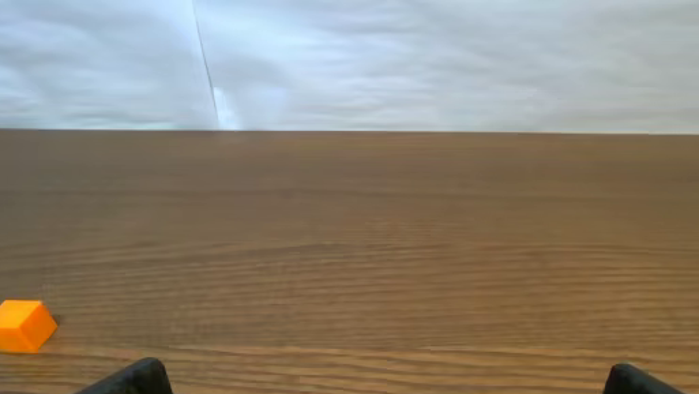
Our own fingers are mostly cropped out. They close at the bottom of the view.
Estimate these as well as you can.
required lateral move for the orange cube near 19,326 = left
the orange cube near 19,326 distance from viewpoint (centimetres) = 30
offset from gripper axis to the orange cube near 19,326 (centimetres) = left 25, then down 11
